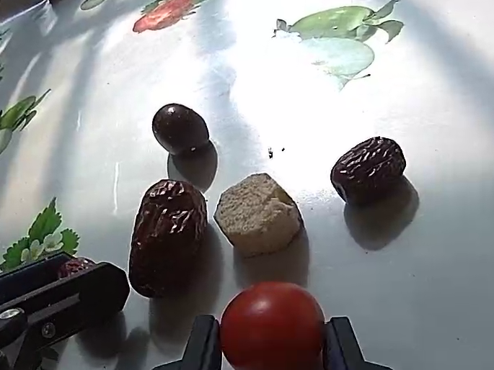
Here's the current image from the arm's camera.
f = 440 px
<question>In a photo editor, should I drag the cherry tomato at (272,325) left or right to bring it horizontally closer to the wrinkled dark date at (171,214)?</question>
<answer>Left</answer>
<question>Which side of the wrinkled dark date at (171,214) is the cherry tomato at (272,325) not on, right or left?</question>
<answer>Left</answer>
